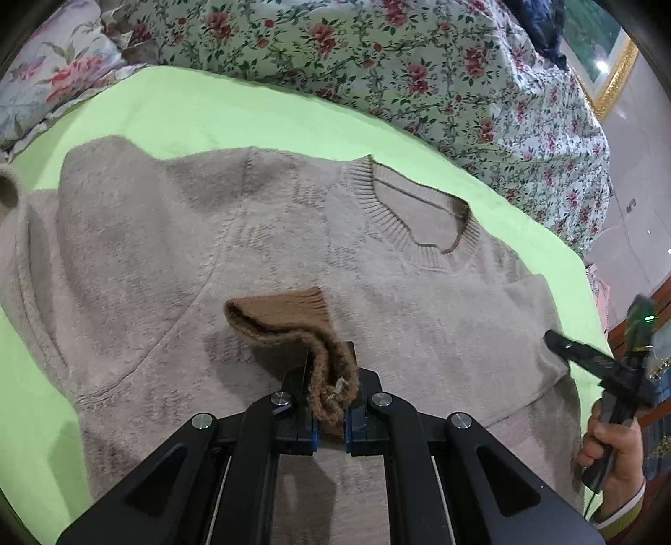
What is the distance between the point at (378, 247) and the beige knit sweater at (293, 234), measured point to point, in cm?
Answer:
6.7 cm
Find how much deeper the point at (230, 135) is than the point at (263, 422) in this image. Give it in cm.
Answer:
13.2 cm
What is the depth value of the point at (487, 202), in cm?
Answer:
37.8 cm
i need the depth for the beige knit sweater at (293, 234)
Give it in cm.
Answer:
16.6 cm
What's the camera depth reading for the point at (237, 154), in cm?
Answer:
16.3 cm
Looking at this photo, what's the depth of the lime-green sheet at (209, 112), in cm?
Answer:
20.2 cm
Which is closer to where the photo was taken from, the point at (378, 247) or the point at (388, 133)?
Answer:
the point at (378, 247)
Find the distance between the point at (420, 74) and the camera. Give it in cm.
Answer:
26.7 cm
